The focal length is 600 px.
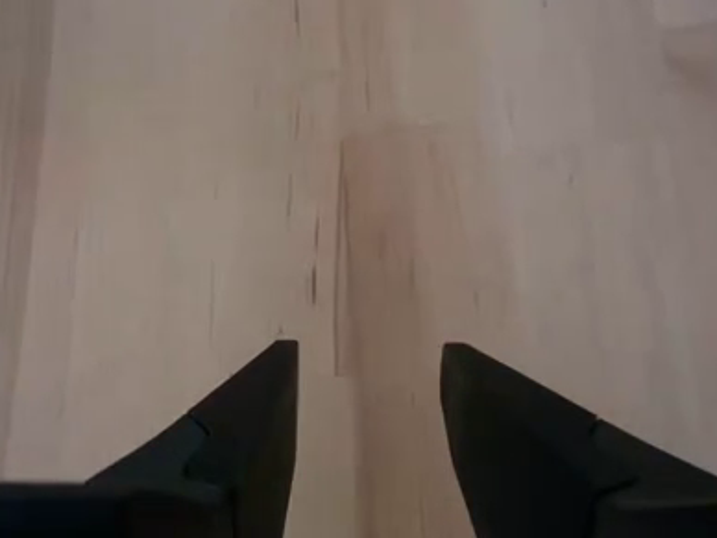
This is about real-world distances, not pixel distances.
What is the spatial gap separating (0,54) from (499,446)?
0.24m

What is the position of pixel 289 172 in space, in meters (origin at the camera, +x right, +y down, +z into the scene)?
(-0.022, -0.030, 0.187)

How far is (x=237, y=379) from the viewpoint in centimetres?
8.6

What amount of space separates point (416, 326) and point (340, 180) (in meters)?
0.05

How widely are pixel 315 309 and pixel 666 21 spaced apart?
0.13m

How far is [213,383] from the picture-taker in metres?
0.17

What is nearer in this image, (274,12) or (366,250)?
(366,250)

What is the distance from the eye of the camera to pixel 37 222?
20.1 centimetres

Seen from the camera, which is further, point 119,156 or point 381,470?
point 119,156

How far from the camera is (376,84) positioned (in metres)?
0.19

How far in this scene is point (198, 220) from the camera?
0.19 m

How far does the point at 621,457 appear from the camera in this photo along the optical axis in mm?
67

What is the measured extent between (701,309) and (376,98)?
10.8 cm

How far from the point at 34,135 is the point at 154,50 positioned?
2.12 inches

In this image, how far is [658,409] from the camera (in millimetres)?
152

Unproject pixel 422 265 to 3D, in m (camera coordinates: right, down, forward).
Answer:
(0.018, -0.001, 0.172)

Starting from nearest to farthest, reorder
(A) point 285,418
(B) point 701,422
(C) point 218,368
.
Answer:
(A) point 285,418, (B) point 701,422, (C) point 218,368

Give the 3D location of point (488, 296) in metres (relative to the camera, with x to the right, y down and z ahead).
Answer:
(0.035, 0.008, 0.166)

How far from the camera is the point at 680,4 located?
0.17 m

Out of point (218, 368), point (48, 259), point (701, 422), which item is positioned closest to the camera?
point (701, 422)

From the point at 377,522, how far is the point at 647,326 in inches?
3.40

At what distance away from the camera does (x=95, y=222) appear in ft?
0.65
